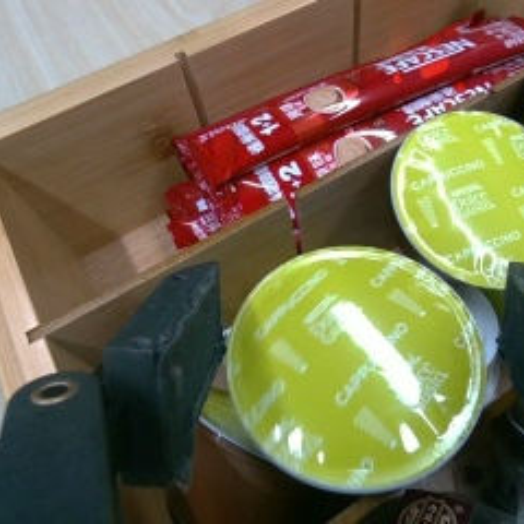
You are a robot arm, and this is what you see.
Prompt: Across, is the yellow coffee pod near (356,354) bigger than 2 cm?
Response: Yes.

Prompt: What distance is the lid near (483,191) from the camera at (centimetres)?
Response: Around 12.7 cm.

